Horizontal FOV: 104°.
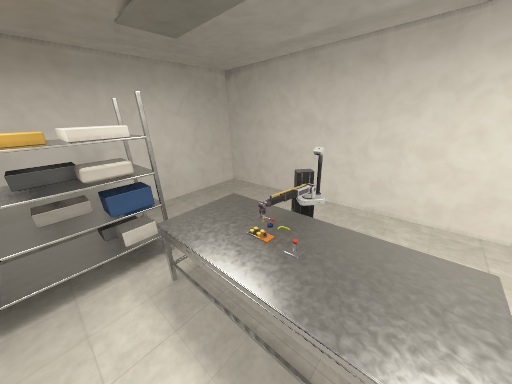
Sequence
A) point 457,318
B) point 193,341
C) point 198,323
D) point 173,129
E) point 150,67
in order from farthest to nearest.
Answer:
point 173,129
point 150,67
point 198,323
point 193,341
point 457,318

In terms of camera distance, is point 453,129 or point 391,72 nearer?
point 453,129

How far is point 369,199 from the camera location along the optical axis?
410.9cm

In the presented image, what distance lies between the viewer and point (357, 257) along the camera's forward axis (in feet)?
5.44

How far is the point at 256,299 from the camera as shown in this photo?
1350 millimetres

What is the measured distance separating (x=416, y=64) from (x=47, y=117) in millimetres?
6011

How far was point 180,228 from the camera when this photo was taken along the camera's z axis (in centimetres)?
220.5

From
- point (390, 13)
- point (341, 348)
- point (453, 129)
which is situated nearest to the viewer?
point (341, 348)

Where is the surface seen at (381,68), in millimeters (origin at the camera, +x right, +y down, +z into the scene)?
(2123, -2089, 3369)

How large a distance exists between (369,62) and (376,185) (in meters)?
2.21

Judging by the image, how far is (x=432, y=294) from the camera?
1.30 m

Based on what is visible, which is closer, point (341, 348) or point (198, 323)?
point (341, 348)

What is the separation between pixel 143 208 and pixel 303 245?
2.24m

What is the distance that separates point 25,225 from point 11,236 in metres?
0.27

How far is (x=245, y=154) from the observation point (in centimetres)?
610.3

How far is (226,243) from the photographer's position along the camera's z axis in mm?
1912

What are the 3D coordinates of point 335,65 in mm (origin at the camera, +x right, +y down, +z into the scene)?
(1520, -2418, 3807)

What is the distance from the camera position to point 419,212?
3.61 meters

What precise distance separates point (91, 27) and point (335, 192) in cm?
502.4

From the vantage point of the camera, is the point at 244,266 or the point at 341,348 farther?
the point at 244,266

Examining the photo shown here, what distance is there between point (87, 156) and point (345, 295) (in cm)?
476.5

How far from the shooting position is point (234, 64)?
5.04 m

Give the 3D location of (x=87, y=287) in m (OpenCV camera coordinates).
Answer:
(-2.160, 1.224, 2.553)
